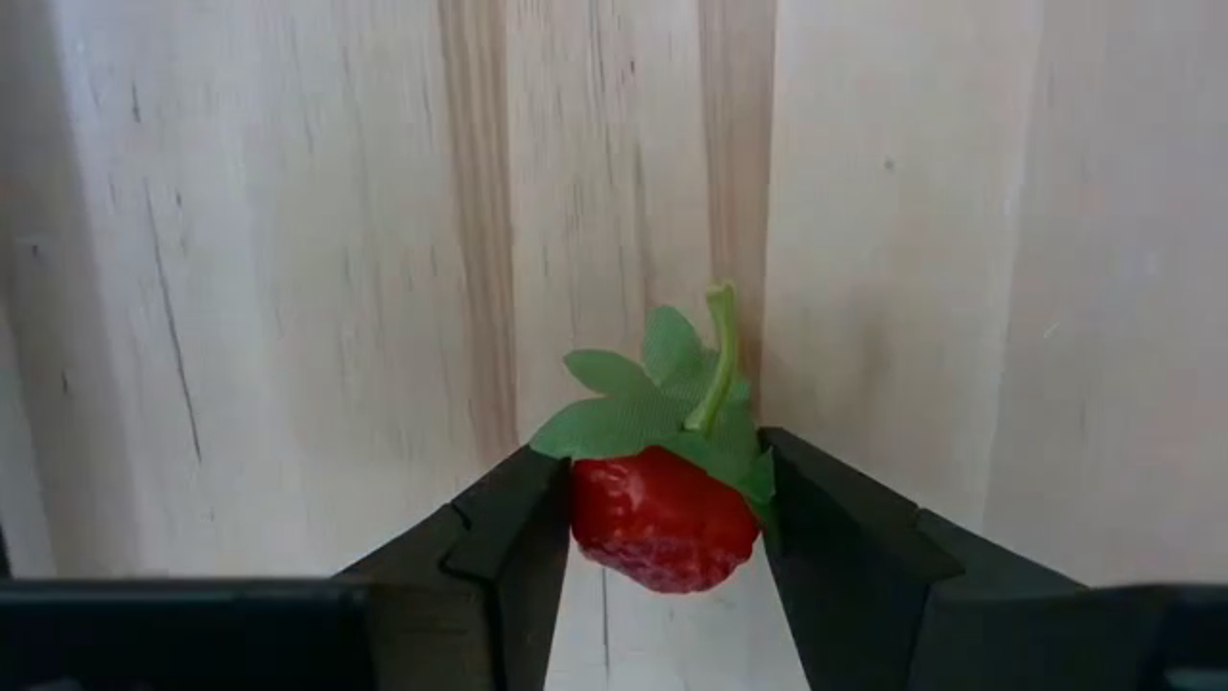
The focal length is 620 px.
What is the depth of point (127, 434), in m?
0.10
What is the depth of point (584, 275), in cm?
10.0
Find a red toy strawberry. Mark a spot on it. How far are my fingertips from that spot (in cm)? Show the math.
Where the fingertips would meet: pixel (676, 460), depth ≈ 11.0 cm
Red toy strawberry: pixel (672, 471), depth ≈ 9.2 cm
Ahead = object depth - fingertip depth = 9.2 - 11.0 = -1.8 cm
Right of the fingertips ≈ -0.2 cm
Down from the fingertips ≈ -0.1 cm
Total distance = √(ahead² + right² + down²) = √((-1.8)² + (-0.2)² + (-0.1)²) = 1.8 cm
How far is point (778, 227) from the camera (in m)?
0.10
